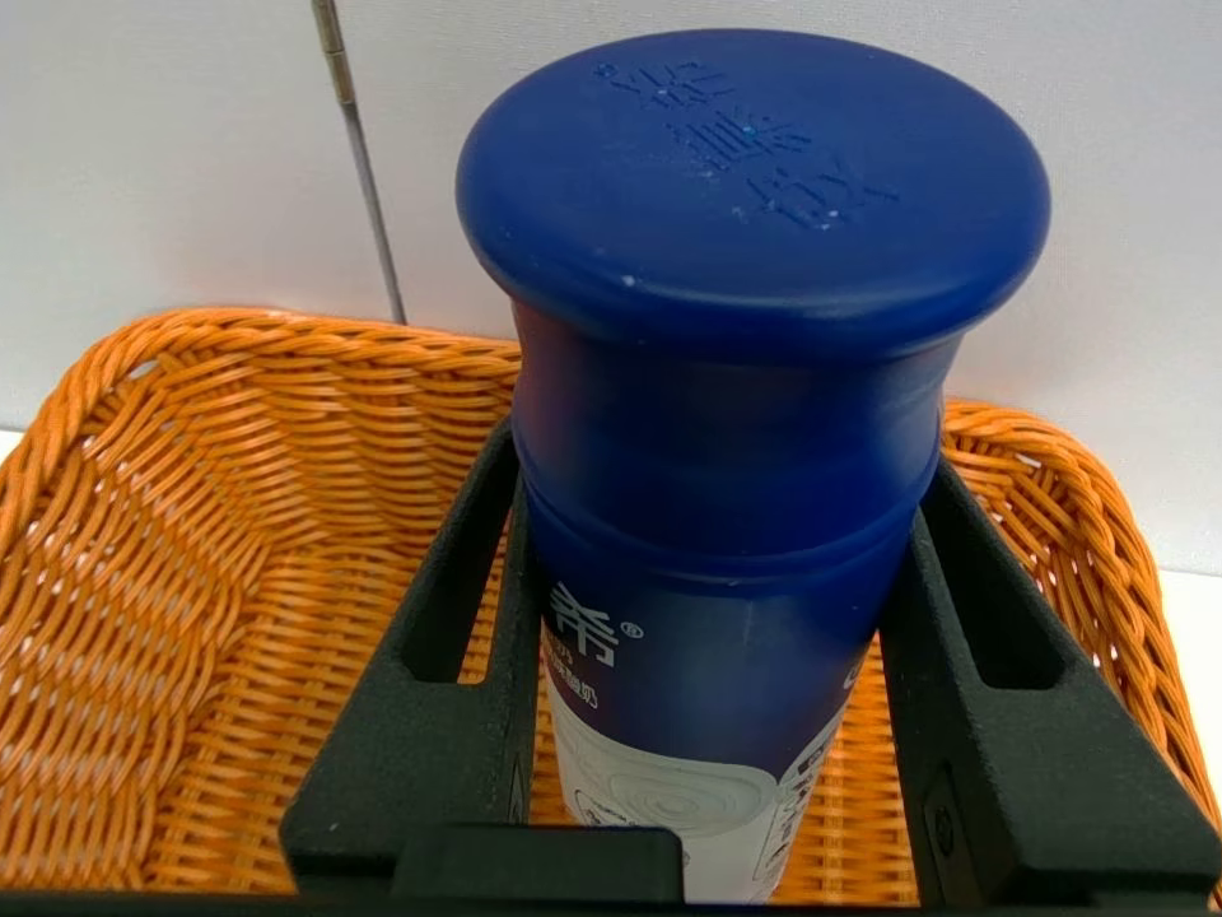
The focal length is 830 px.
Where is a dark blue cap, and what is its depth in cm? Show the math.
Location: (752, 195)
Endpoints: (457, 188), (1047, 205)
Size in pixels = √((1047 - 457)² + (205 - 188)²) = 590 px
True size ≈ 4.9 cm
Distance from the camera = focal length · true size / size in pixels = 830 · 4.9 / 590 = 6.9 cm
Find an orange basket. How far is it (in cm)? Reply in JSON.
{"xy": [85, 721], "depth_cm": 21.7}
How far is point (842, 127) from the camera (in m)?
0.07
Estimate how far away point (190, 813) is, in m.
0.24
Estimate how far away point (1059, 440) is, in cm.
24.0
